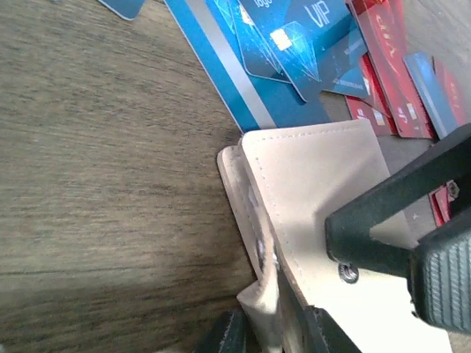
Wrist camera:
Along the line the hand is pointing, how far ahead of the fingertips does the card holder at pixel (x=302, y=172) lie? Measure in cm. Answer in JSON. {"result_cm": 3.6}
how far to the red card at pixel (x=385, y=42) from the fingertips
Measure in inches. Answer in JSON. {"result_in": 7.9}
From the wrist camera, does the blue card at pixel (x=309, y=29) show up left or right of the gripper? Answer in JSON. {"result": "right"}
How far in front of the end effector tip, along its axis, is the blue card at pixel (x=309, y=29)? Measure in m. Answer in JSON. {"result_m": 0.113}
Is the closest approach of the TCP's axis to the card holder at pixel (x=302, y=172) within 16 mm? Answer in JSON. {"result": false}
